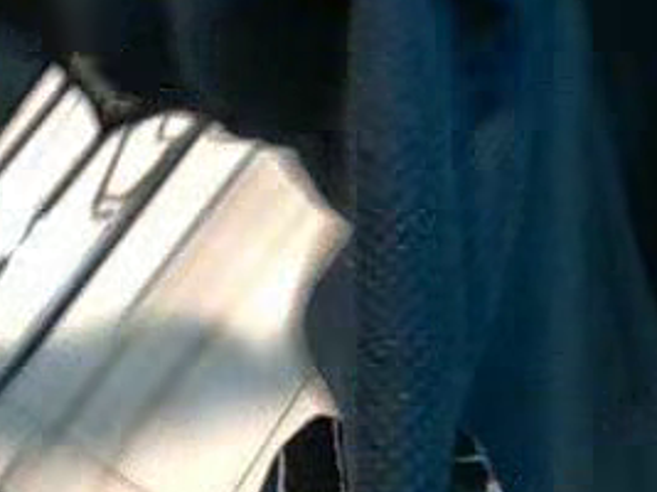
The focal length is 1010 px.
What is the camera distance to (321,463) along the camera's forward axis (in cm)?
8.2

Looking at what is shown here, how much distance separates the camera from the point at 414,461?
0.074m

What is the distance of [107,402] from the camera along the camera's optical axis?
1.021 metres

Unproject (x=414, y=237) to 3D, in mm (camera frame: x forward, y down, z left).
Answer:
(79, -1, -7)

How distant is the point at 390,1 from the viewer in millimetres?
89

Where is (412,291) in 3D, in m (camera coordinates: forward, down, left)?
(0.078, 0.004, -0.006)

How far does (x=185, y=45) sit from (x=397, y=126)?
0.039 meters

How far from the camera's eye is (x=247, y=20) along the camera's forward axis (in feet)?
0.340

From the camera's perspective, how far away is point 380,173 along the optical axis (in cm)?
8.1

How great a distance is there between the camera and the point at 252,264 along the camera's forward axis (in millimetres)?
1050

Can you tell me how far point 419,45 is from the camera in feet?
0.283

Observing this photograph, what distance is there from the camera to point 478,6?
98 millimetres

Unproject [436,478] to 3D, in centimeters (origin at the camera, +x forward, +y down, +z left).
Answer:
(7.5, 1.8, -0.8)
